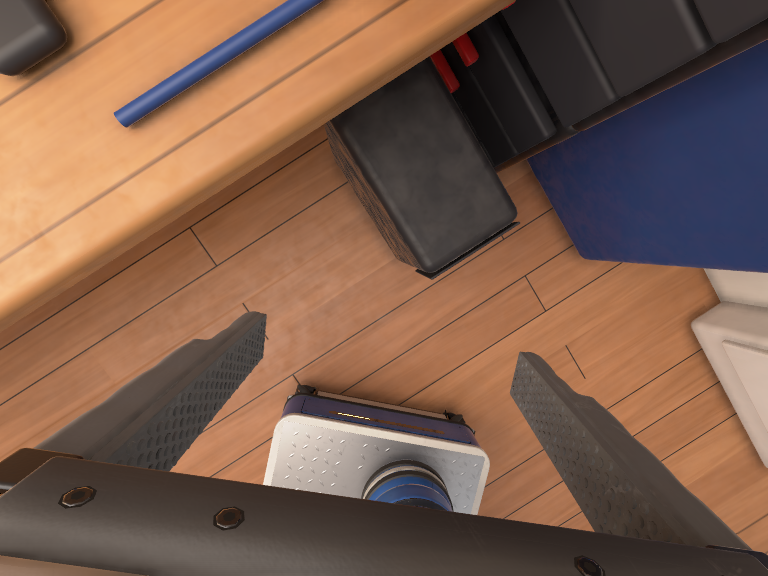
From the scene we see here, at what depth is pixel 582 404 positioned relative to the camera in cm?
15.0

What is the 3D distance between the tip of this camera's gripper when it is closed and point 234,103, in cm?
33.1

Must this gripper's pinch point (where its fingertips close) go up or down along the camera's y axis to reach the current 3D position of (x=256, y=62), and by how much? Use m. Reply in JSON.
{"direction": "up", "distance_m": 0.258}

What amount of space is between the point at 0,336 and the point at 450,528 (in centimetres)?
154.3

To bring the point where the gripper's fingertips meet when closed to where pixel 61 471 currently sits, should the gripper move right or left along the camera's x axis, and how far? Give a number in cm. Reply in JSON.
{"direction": "left", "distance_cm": 5.8}

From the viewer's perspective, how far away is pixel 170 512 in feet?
0.208

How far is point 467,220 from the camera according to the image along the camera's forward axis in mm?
690

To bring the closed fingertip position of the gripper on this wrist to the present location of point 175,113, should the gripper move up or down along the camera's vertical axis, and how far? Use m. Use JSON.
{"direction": "up", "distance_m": 0.207}

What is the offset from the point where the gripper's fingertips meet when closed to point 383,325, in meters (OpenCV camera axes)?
(-0.005, 0.079, 1.006)

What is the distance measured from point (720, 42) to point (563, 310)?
93.9 centimetres

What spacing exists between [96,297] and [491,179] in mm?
1128

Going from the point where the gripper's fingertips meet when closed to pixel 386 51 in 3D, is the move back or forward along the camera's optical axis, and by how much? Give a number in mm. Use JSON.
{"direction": "forward", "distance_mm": 200}

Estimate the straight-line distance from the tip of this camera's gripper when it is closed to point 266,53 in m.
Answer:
0.350

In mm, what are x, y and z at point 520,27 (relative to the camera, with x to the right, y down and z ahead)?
(213, -407, 626)

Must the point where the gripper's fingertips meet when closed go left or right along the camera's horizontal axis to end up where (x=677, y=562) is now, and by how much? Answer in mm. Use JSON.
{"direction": "right", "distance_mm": 47}

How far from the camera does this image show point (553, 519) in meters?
1.321

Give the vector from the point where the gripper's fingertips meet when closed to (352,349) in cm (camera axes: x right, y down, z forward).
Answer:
(-9.9, 15.2, 100.8)

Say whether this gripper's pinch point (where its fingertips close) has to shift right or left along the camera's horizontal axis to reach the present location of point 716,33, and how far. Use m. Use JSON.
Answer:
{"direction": "right", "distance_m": 0.314}

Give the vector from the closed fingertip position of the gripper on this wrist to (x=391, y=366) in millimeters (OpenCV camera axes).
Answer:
(20, 206, 1021)

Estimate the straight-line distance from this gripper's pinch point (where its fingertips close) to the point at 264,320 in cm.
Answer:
6.5
